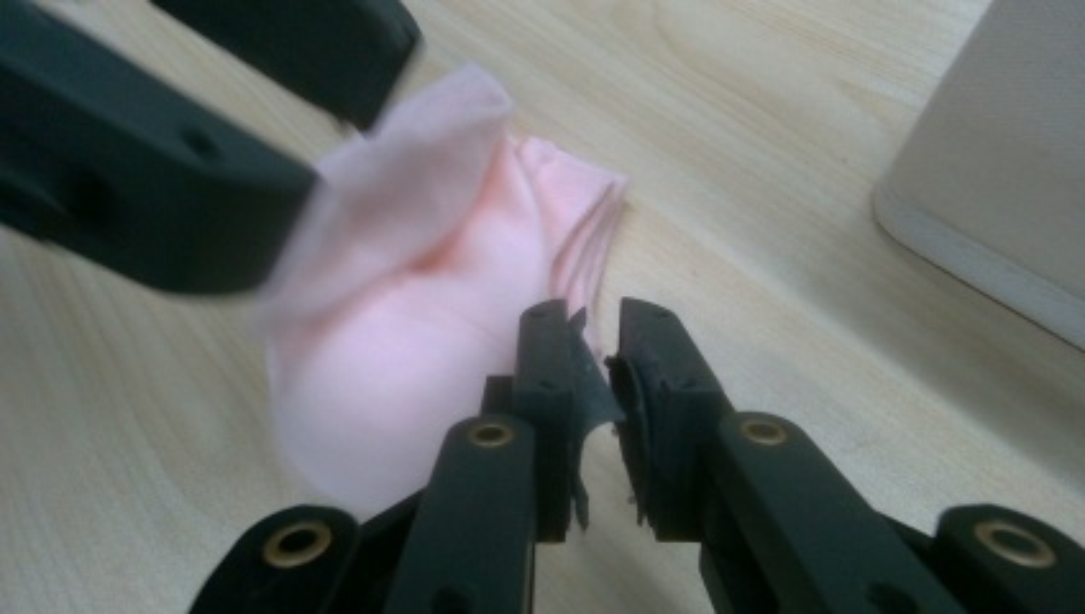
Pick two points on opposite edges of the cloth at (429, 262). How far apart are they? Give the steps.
Real span ≈ 10.9 cm
Endpoints: (277, 422), (546, 141)
Apparent span = √((546 − 277)² + (422 − 141)²) = 389 px
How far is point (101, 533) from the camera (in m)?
0.140
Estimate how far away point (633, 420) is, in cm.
8.2
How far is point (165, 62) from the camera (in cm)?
21.9
